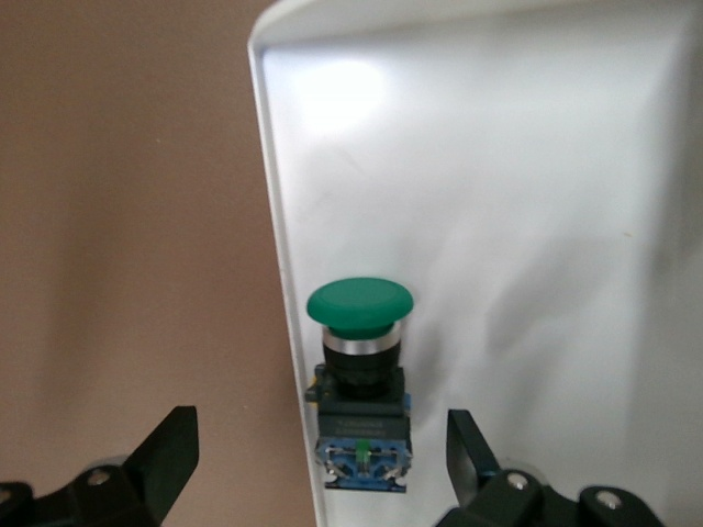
Query: Estimate the camera's range to the button at column 358, row 379. I need it in mm. Tell me briefly.
Result: Somewhere near 157 millimetres.
Query: Please tell me the depth of point column 521, row 414 as seen from the camera. I need it in mm. Tell me briefly.
Result: Point column 521, row 414 sits about 181 millimetres away.
Query: how far between point column 437, row 267 and point column 439, row 55
I need it in mm. Tell me briefly.
Result: approx 78 millimetres
Query: Is it point column 523, row 491 or point column 404, row 225 that's closer to the camera? Tell me briefly.
Result: That's point column 523, row 491.
Query: Guess how far point column 186, row 48 is from the lens. I need it in mm. Tell me briefly.
Result: Roughly 232 millimetres.
Query: Is point column 520, row 413 more in the foreground than point column 439, row 55?
Result: No
